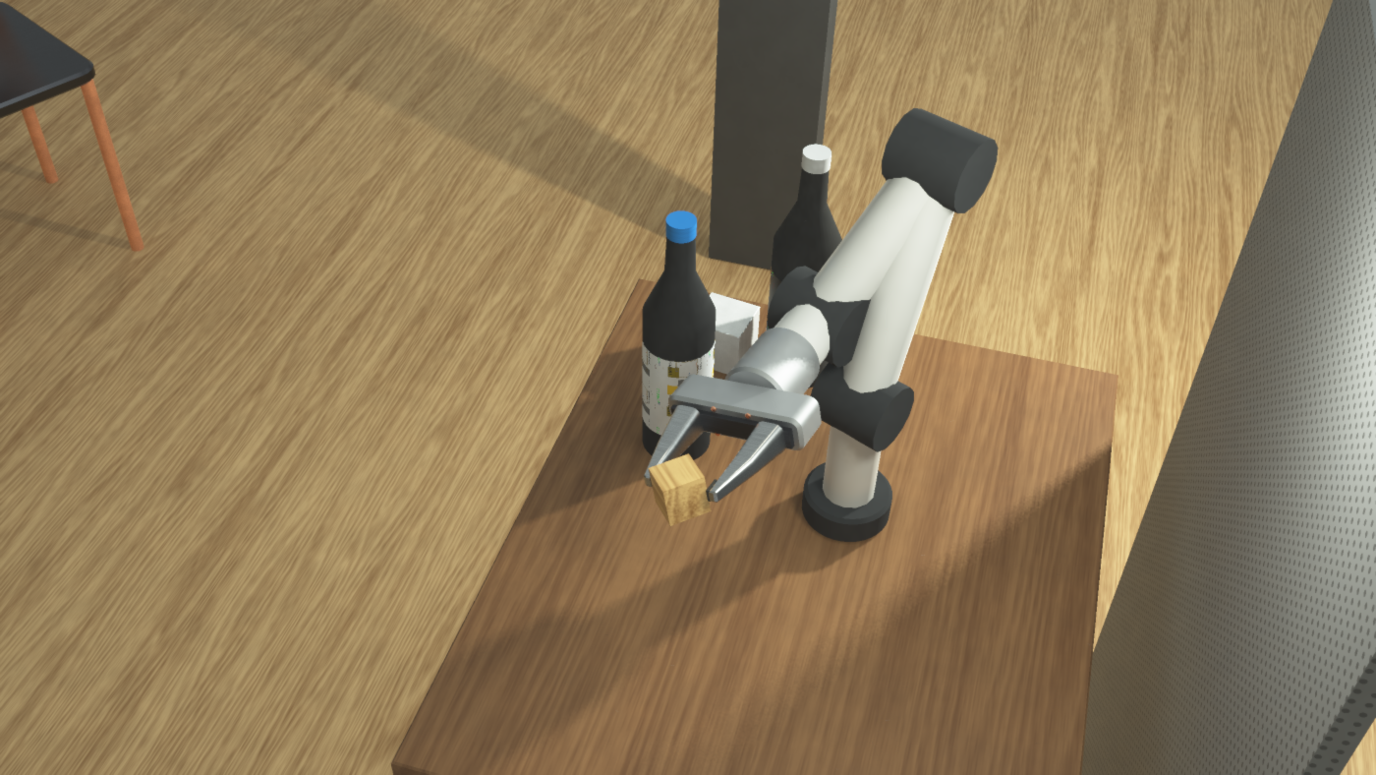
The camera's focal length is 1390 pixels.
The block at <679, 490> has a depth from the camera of 1.12 metres.
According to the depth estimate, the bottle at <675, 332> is 1.40 metres from the camera.
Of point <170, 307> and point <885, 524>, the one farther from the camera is point <170, 307>.
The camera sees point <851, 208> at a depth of 3.32 metres.
